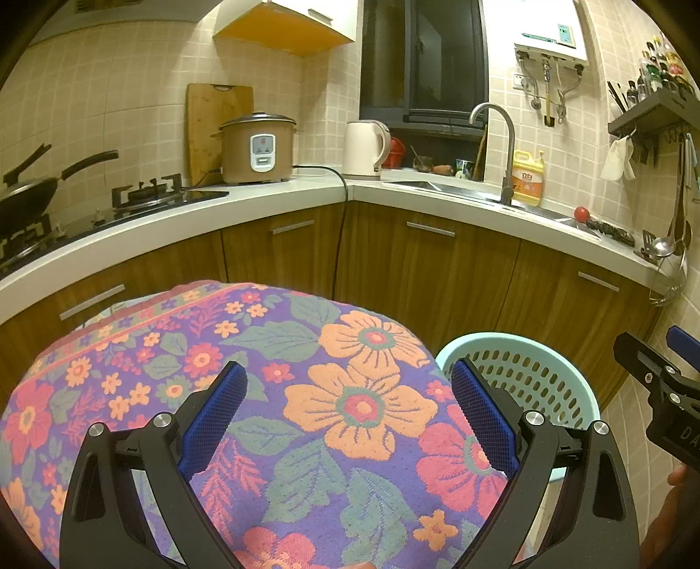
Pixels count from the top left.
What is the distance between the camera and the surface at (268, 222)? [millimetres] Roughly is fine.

596 mm.

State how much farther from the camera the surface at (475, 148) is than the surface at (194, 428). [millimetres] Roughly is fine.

974 mm.

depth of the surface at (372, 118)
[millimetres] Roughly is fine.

1287 mm.

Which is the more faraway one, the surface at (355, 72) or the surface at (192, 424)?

The surface at (355, 72).

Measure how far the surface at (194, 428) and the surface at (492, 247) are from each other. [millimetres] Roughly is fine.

719 mm.

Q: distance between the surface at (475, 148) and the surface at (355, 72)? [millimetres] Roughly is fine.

765 mm.

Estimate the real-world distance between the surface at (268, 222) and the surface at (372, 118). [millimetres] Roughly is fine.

1103 mm.

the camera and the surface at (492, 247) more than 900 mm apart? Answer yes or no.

No.

